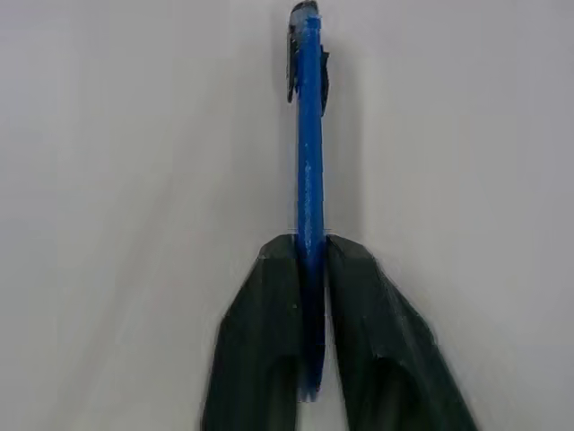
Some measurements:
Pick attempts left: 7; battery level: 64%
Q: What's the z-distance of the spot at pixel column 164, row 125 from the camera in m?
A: 0.120m.
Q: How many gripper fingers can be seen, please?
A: Two
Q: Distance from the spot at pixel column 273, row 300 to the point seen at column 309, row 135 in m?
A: 0.051m.
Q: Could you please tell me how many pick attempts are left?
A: 7 pick attempts
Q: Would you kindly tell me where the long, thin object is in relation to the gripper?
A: Between the gripper's fingers
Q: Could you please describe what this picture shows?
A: A long, thin blue object that looks like a pen, with dark parts near its top end, is between the dark fingers of a gripper over a plain pale surface.
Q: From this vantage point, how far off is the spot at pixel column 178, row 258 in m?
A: 0.106m.
